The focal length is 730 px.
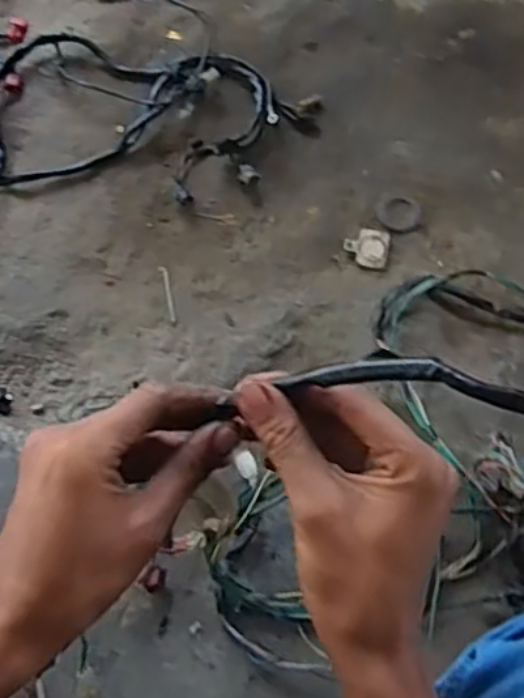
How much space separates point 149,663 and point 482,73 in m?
0.842

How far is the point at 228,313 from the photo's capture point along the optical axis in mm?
879

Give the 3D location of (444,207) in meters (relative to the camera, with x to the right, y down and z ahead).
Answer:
(0.231, -0.179, 0.923)

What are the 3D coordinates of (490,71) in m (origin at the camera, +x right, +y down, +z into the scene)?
(0.314, -0.381, 0.995)

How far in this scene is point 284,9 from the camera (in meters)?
1.021

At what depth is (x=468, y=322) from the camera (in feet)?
2.854

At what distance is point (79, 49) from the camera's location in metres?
1.010

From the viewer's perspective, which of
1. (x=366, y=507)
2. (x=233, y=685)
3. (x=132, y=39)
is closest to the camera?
(x=366, y=507)

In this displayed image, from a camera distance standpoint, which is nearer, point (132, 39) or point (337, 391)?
point (337, 391)

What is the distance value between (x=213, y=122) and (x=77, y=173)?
7.80 inches

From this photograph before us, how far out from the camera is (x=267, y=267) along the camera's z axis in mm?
906

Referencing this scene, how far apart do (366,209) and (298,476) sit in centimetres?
64.2

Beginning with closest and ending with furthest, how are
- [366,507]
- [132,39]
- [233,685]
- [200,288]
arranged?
[366,507], [233,685], [200,288], [132,39]

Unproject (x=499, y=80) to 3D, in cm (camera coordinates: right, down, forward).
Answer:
(32.4, -36.6, 99.0)

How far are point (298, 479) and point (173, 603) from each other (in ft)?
1.544

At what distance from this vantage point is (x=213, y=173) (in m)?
0.946

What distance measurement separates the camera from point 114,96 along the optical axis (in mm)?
980

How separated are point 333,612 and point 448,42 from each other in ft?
2.933

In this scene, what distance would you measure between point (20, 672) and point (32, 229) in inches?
26.59

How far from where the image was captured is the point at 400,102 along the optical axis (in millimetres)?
972

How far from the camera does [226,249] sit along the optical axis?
3.008ft

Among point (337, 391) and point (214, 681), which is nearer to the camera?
point (337, 391)

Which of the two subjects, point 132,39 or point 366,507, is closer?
point 366,507
